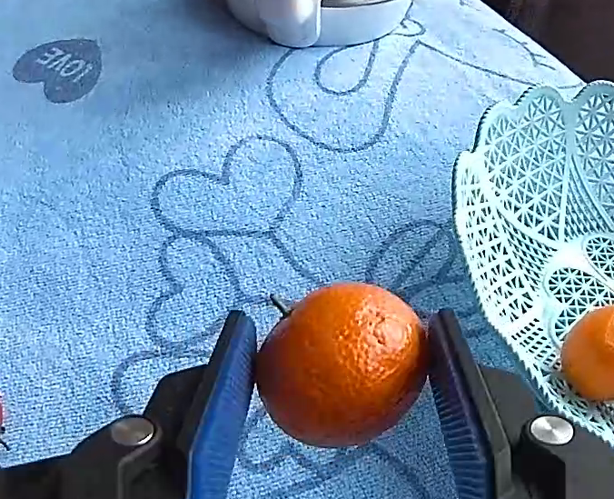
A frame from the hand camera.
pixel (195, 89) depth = 31.5 centimeters
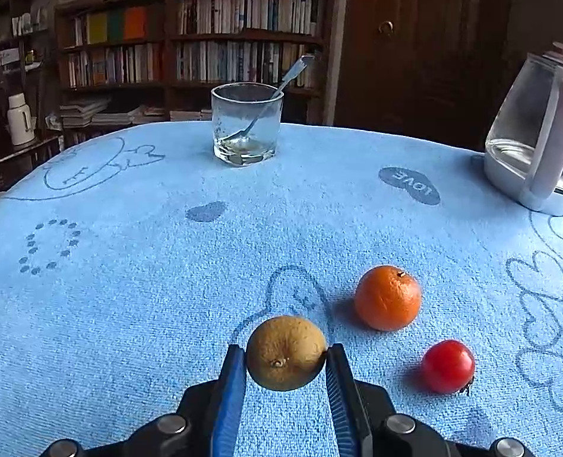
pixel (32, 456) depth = 11.4 centimeters
